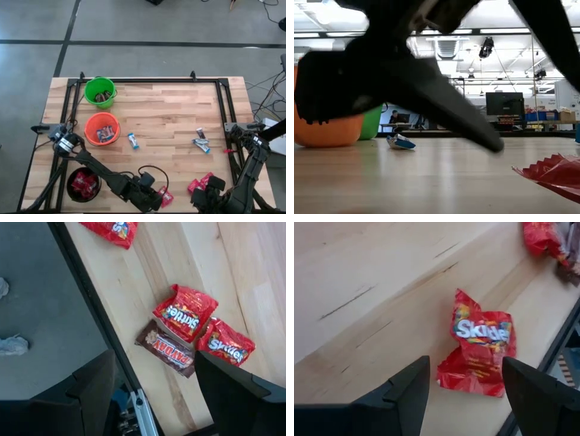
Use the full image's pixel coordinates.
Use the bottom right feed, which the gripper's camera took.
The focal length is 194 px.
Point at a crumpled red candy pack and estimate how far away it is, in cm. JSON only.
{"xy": [483, 349], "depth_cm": 13.9}
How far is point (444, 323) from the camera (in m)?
0.144
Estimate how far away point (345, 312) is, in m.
0.110
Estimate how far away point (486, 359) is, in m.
0.141
